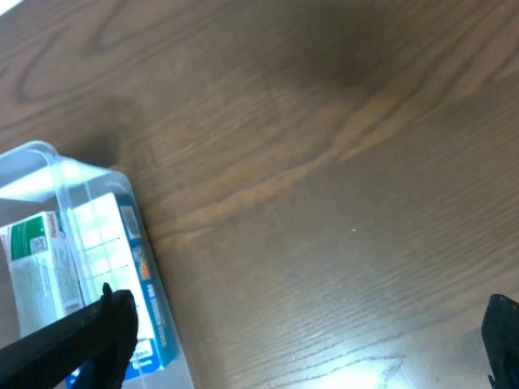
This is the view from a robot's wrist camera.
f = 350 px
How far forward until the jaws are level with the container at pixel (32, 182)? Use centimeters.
22.5
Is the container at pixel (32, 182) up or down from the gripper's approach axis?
down
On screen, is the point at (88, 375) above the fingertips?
no
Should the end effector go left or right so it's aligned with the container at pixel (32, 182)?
left
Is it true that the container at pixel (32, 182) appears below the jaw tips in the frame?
no
